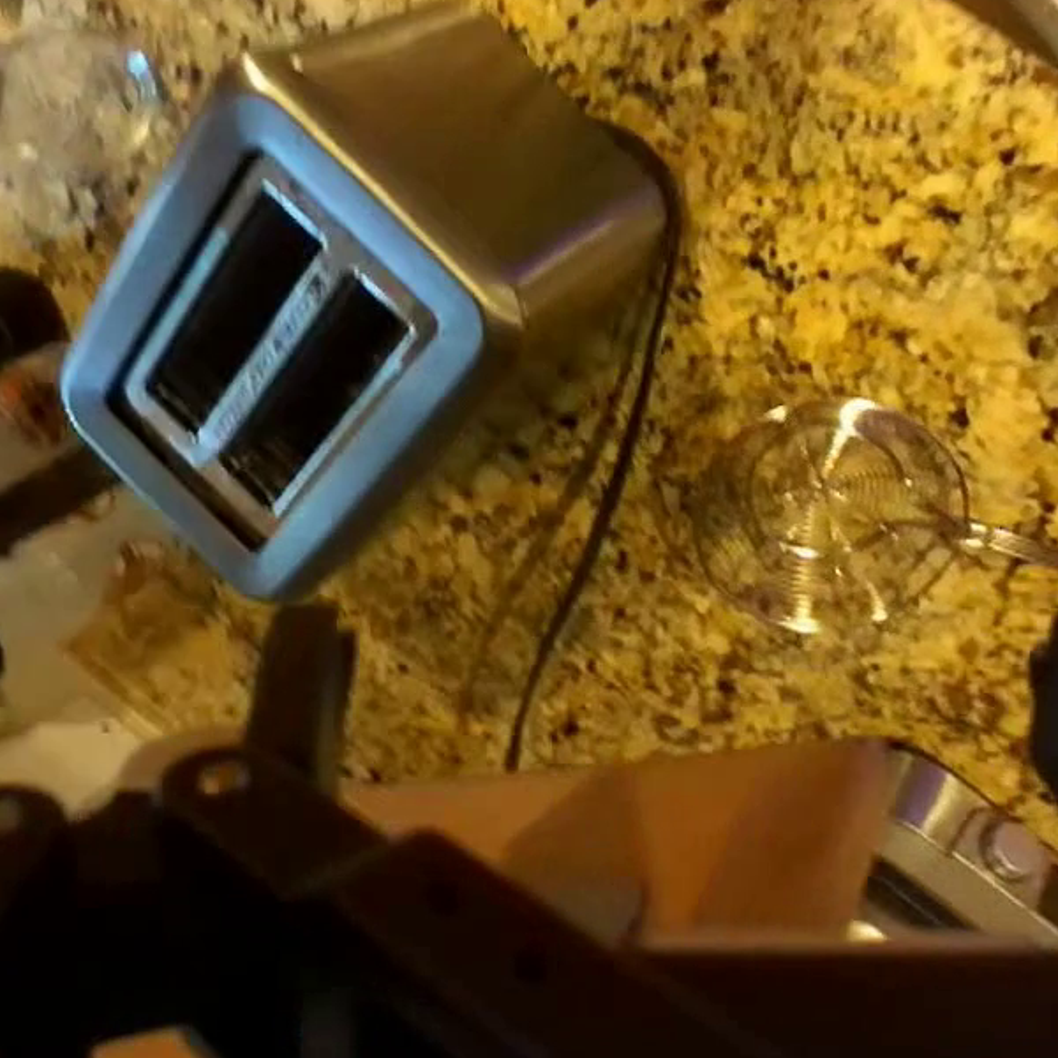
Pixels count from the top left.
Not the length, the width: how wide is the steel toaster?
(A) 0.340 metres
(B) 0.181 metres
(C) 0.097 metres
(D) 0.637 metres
B
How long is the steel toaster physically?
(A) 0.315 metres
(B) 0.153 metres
A
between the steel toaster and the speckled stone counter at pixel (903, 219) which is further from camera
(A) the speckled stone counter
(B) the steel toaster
A
